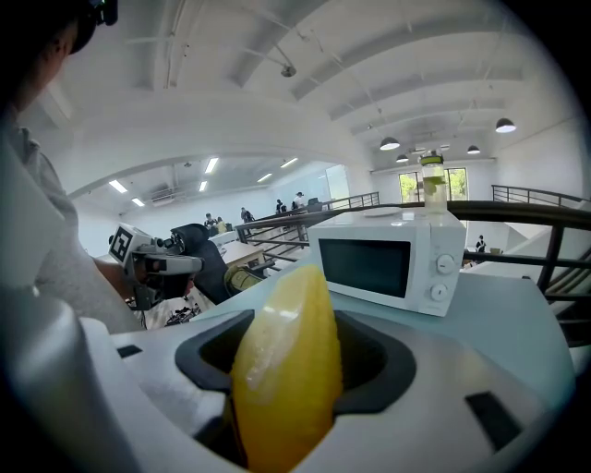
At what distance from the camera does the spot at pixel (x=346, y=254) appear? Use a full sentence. The spot at pixel (x=346, y=254) has a depth from the camera of 1.3 ft.
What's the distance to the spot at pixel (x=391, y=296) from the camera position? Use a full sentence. Relative to the camera, the spot at pixel (x=391, y=296) sits at a depth of 1.1 ft.
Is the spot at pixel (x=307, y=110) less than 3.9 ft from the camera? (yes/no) no
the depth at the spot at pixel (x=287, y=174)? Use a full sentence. The range from the camera to the spot at pixel (x=287, y=174) is 18.3 ft.
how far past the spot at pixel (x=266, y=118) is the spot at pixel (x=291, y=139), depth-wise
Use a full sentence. How much farther the spot at pixel (x=291, y=139) is than the spot at pixel (x=266, y=118) from the camera: 1.4 ft.
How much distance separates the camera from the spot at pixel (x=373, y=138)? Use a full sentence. The camera sees the spot at pixel (x=373, y=138) at a depth of 14.3 ft.
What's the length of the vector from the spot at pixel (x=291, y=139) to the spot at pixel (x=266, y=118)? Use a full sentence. Measured point to point, the spot at pixel (x=291, y=139) and the spot at pixel (x=266, y=118) are 2.2 ft apart.
